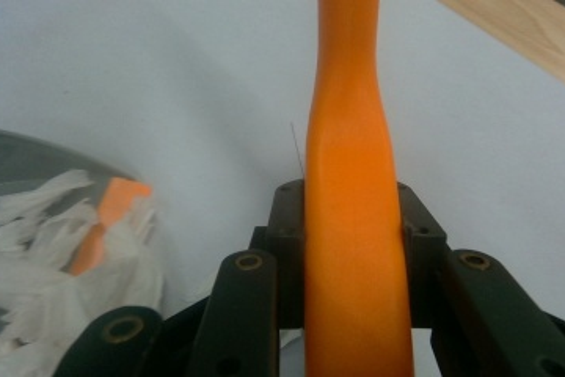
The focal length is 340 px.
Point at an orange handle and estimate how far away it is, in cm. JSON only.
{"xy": [358, 310], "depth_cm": 7.1}
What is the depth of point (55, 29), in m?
0.193
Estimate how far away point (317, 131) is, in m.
0.090
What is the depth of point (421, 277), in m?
0.077
